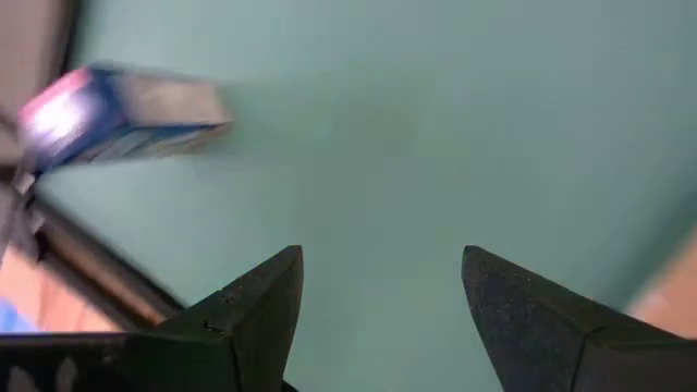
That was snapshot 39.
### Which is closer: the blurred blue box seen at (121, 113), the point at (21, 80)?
blurred blue box seen at (121, 113)

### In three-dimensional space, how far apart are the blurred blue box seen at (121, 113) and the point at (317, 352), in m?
0.262

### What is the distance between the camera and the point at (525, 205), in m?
0.264

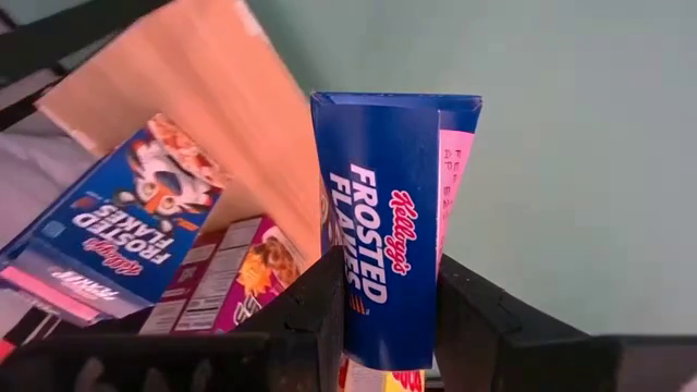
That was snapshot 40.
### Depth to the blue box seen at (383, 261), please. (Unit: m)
0.082

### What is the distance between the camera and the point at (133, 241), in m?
0.208

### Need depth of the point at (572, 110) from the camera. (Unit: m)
0.249

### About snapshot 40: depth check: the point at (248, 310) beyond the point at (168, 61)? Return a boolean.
True

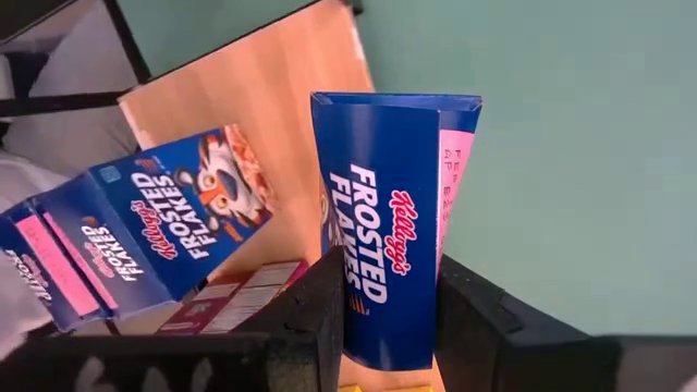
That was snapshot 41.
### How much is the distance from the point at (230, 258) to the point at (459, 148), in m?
0.262

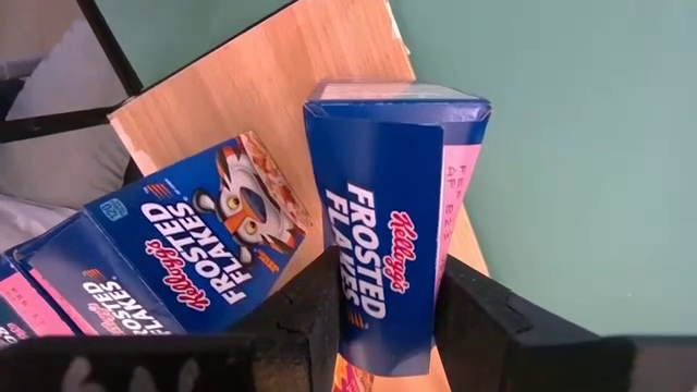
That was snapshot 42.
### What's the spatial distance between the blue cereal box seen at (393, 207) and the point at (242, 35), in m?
0.166

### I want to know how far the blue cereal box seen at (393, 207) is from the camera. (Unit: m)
0.077

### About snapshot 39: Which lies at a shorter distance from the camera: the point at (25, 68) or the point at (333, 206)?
point at (333, 206)

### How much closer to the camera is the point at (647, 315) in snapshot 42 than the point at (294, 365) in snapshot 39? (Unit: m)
0.104

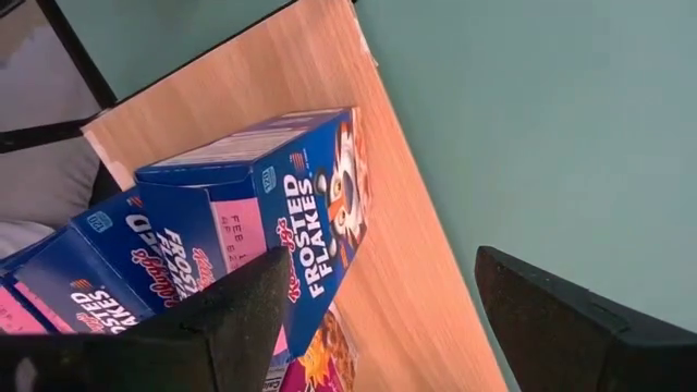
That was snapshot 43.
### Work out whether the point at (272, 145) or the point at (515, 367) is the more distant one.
point at (272, 145)

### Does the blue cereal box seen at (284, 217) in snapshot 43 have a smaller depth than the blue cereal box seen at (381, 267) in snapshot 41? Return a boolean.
False

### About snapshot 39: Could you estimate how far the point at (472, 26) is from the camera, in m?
0.250

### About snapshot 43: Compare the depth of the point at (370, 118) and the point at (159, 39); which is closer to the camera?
point at (370, 118)

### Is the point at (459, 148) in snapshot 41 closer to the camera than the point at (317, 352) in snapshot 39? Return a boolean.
True

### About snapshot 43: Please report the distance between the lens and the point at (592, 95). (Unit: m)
0.222

